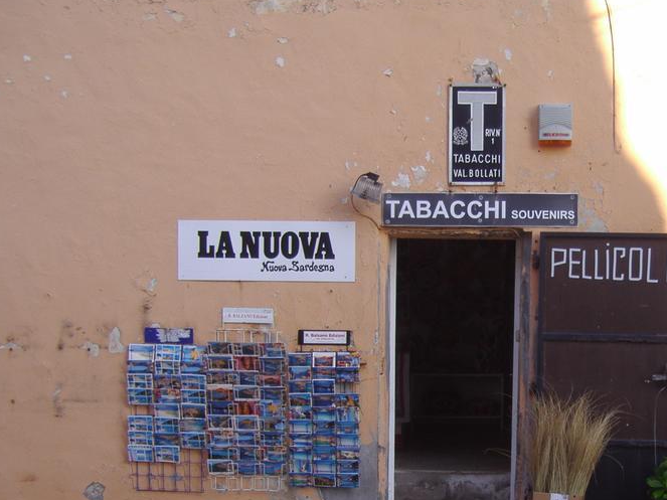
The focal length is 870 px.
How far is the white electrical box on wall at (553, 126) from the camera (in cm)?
577.3
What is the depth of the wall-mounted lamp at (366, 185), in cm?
574.6
